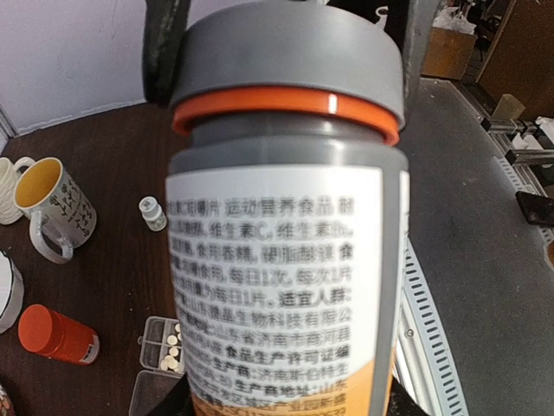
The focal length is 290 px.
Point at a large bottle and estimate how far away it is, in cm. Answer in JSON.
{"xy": [287, 188], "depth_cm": 3.9}
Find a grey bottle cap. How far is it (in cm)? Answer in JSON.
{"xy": [291, 43], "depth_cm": 4.1}
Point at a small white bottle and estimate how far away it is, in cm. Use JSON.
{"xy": [151, 210], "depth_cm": 36.1}
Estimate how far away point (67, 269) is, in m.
0.349
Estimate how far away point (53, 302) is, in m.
0.320
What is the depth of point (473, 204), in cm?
46.0
